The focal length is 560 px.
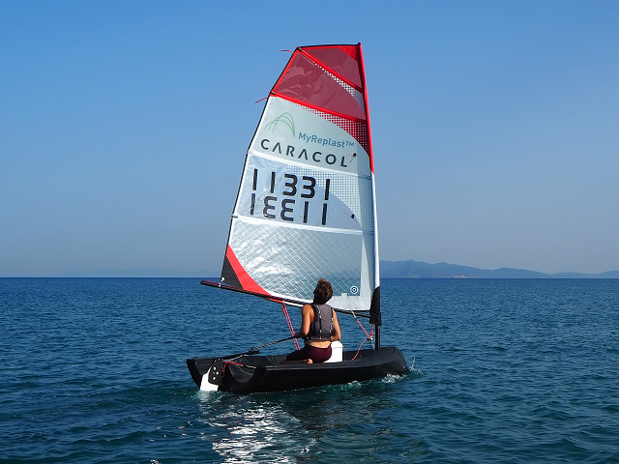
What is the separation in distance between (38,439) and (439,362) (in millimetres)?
12656

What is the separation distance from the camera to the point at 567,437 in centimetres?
1010

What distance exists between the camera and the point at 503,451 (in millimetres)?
9321

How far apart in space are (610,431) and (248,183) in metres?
9.06

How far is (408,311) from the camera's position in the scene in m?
45.4

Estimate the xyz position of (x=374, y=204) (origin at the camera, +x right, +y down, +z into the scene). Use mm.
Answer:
(1621, -687, 13992)

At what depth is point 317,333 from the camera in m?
12.4

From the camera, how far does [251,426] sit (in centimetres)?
1032

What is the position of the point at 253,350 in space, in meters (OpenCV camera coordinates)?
(-1.33, 2.82, 13.35)

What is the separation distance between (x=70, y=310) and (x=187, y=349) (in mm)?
27867

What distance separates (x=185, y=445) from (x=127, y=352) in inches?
468

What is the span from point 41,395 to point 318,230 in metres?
7.63

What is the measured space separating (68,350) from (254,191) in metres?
12.0

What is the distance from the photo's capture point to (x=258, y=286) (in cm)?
1378

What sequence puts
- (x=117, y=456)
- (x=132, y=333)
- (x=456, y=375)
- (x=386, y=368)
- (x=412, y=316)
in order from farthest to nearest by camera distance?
(x=412, y=316) > (x=132, y=333) > (x=456, y=375) > (x=386, y=368) > (x=117, y=456)

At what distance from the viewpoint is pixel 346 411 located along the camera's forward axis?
11579mm

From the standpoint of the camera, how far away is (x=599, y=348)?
870 inches

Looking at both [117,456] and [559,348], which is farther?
[559,348]

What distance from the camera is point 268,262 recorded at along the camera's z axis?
45.6 feet

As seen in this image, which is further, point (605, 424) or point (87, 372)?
point (87, 372)

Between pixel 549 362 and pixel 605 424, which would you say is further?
pixel 549 362

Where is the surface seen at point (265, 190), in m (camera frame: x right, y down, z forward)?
(-1.08, -1.00, 13.66)

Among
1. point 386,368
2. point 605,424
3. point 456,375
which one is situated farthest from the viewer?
point 456,375
